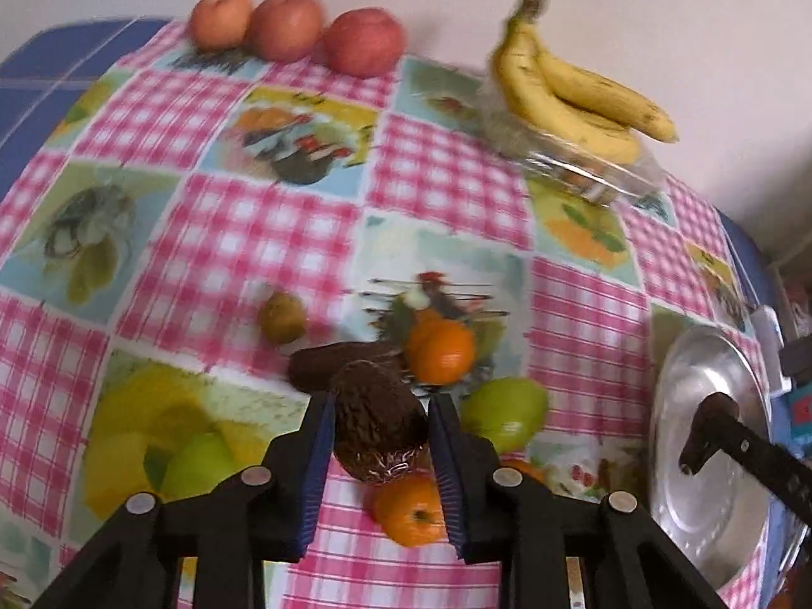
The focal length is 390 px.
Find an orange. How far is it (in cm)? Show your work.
Pixel: (441, 347)
Edge pixels: (405, 351), (474, 351)
Size in the image = 474 - 405 = 69 px
True size ≈ 3.6 cm
Depth = focal length * true size / size in the image = 390 * 3.6 / 69 = 20.3 cm
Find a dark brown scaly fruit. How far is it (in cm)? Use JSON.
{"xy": [378, 416], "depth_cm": 10.8}
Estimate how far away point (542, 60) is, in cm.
25.9
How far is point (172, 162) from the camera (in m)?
0.237
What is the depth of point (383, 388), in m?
0.114
